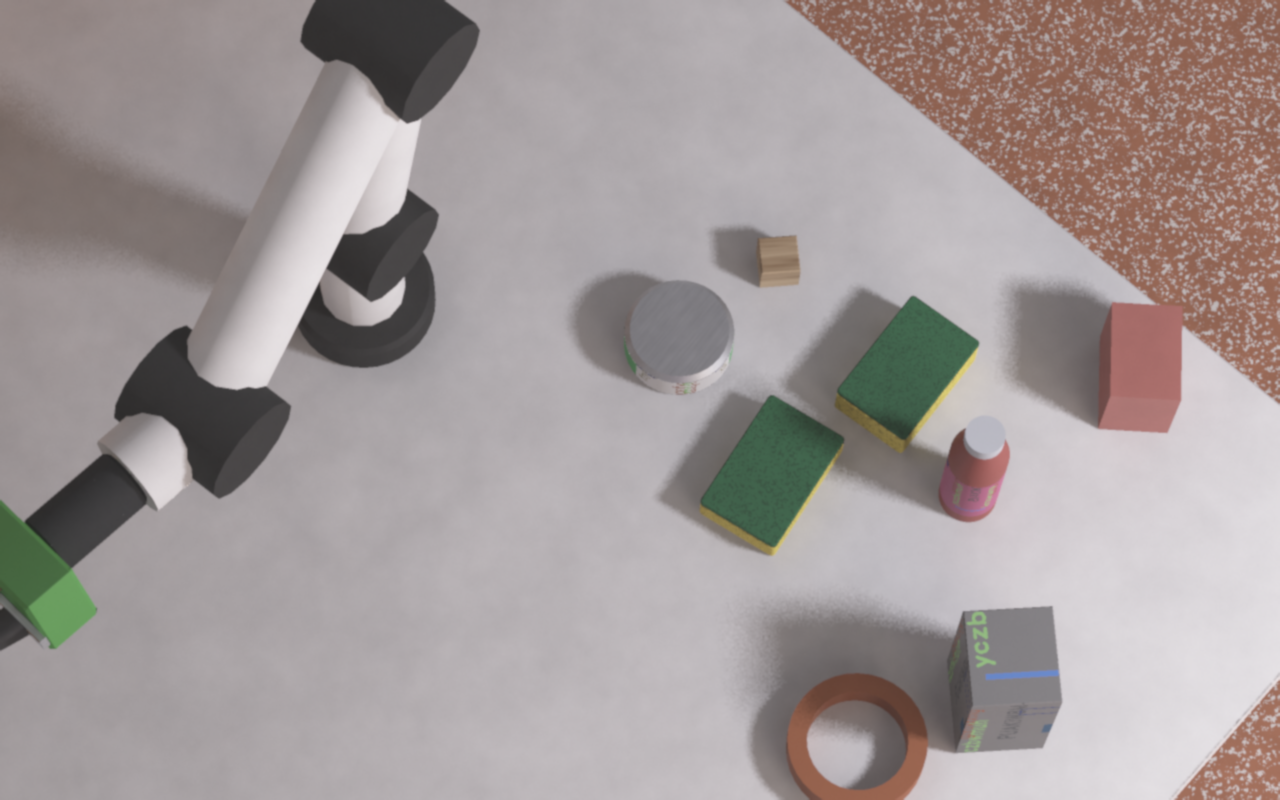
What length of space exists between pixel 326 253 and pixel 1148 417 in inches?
27.13

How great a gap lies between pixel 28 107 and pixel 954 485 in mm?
797

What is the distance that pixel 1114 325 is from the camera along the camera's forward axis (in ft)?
10.498

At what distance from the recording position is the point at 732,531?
126.44 inches

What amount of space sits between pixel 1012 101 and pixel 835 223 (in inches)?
38.79

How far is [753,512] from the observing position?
3.194 m

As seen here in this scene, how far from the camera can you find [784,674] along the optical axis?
3180 millimetres

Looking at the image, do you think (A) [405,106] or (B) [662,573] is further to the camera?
(B) [662,573]

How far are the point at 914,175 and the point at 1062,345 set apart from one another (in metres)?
0.182

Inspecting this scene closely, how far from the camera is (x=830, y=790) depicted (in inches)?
123.04

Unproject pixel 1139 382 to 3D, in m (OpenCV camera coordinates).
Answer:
(0.379, -0.013, 3.185)

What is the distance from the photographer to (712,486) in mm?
3200

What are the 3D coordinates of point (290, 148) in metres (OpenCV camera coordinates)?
(-0.242, -0.174, 2.903)

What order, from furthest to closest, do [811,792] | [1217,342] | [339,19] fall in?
[1217,342] > [811,792] > [339,19]

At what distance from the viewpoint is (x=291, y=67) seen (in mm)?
3341

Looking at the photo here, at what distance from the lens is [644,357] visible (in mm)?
3226

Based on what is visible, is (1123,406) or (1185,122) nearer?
(1123,406)
